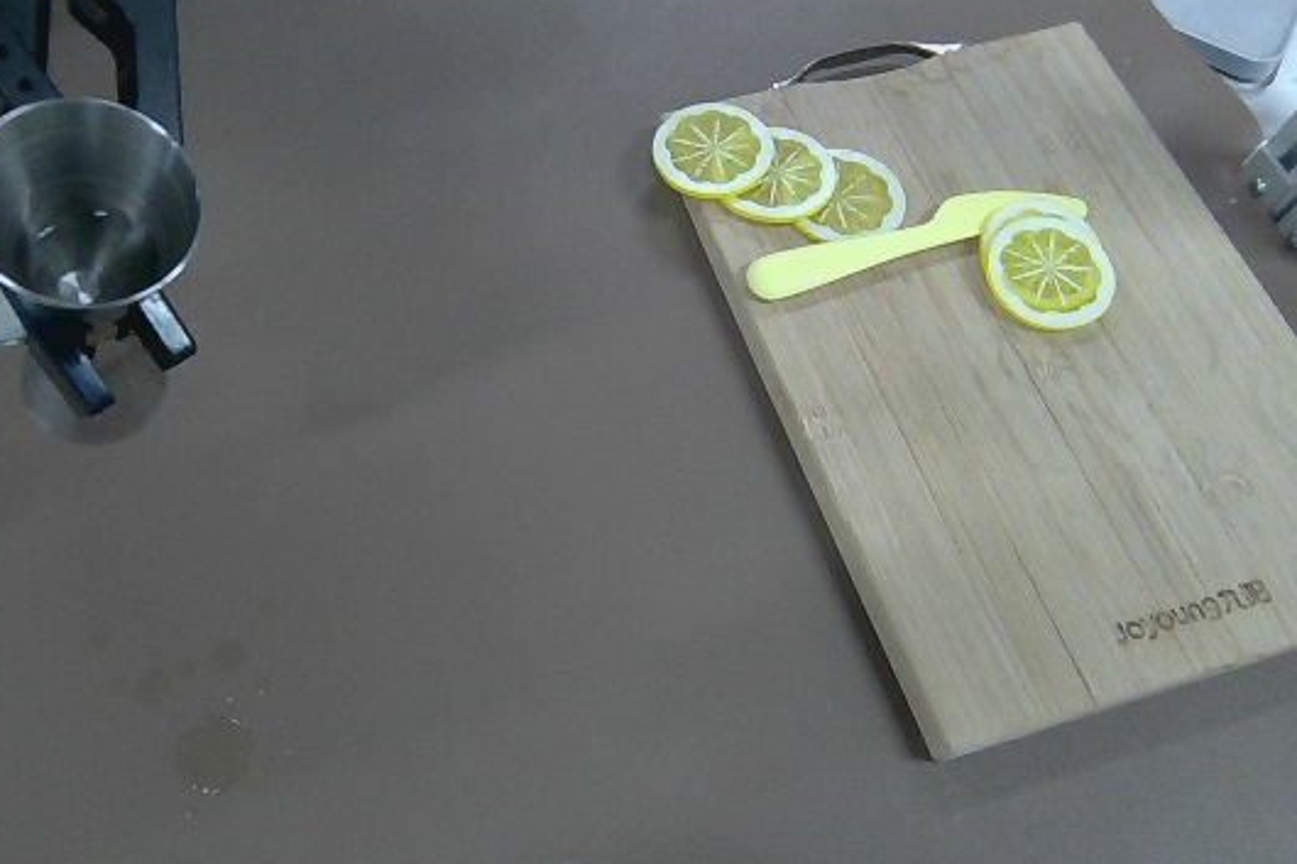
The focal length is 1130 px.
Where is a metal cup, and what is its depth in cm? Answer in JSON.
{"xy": [77, 187], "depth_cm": 25.3}
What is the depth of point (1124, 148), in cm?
55.9
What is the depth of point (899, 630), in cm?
44.9
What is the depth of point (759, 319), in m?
0.511
